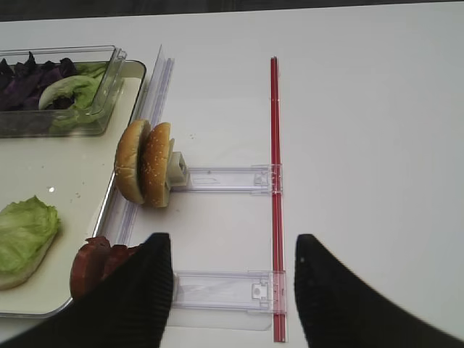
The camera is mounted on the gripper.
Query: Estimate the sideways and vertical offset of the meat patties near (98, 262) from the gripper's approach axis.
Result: 4.5 inches to the left and 4.6 inches down.
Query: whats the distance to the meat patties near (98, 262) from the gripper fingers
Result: 8.8 inches.
